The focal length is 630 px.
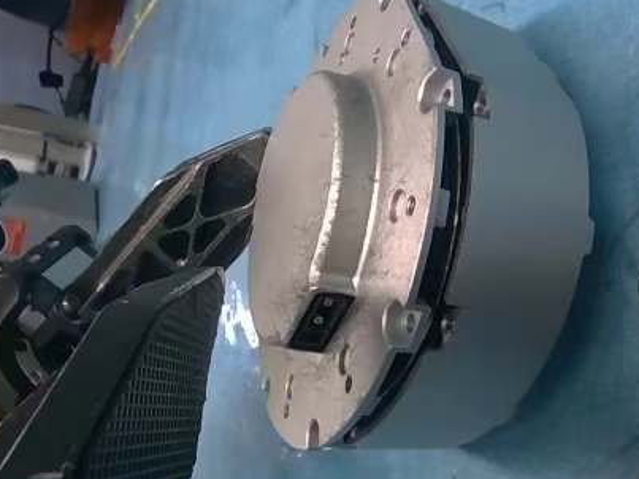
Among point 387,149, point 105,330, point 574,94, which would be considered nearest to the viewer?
point 105,330

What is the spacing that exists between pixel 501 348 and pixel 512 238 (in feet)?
0.059

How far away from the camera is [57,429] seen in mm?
64

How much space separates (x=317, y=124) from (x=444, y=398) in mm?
52

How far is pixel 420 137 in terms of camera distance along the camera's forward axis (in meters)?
0.092

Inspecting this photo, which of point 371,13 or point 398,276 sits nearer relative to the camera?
point 398,276

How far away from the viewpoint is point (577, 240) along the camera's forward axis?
96mm

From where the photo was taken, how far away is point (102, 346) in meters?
0.076

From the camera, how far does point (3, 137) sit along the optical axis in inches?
34.25

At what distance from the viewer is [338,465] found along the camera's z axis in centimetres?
18.6

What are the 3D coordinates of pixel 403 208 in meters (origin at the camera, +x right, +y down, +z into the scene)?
(0.013, -0.005, 0.093)

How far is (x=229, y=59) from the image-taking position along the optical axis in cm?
38.3

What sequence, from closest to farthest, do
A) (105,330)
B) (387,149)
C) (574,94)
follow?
(105,330) → (387,149) → (574,94)

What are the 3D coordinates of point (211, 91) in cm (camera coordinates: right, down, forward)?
(-6.9, -9.6, 40.9)

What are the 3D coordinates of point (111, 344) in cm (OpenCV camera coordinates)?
(-2.4, 1.2, 7.6)

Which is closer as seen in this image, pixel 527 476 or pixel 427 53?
pixel 427 53

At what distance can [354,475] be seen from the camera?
177 millimetres

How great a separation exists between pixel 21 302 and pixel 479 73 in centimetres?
16.1

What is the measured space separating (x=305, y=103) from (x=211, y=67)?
1.045 ft

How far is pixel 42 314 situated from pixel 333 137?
134 millimetres

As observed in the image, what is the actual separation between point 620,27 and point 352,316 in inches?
2.96

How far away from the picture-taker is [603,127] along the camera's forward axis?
0.114m

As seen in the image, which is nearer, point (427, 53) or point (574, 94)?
point (427, 53)
